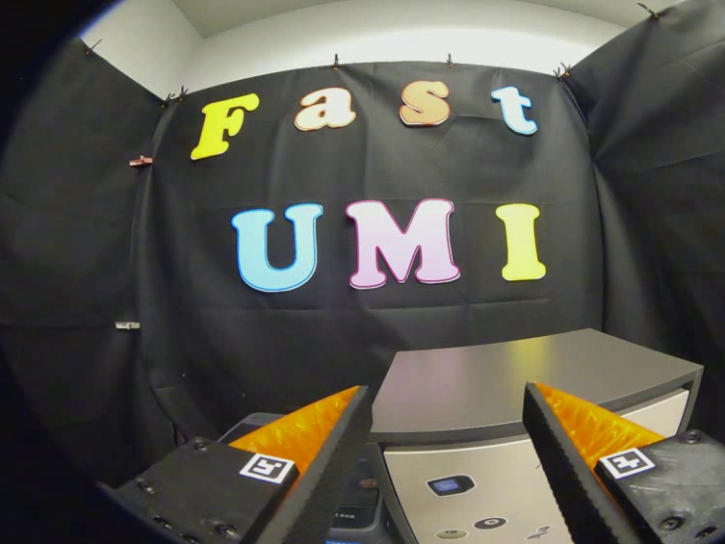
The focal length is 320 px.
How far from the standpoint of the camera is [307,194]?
1.008m

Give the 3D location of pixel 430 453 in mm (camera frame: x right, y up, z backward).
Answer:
(56, -216, -271)

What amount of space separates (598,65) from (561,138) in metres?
0.410

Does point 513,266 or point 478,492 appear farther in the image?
point 513,266

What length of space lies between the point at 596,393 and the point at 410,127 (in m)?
1.064

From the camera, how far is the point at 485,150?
3.169 feet

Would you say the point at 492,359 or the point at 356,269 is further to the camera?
the point at 356,269

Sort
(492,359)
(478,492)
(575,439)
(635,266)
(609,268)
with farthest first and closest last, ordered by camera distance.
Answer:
(609,268) > (635,266) > (492,359) > (478,492) > (575,439)

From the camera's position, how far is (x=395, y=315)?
94.2 cm

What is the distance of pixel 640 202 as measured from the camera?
680 mm

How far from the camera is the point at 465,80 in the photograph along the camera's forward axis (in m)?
0.999

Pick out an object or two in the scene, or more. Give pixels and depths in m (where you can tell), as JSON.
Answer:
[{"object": "washing machine", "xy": [488, 503]}, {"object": "lid", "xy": [517, 377], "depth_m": 0.350}]

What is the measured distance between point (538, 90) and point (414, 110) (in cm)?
55.9

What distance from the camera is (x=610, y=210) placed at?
803 millimetres

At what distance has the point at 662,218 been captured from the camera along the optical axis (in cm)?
60.1

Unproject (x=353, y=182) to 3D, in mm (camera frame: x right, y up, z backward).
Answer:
(-39, 332, -998)

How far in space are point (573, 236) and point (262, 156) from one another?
114.5cm

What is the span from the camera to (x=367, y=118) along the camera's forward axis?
1.022m
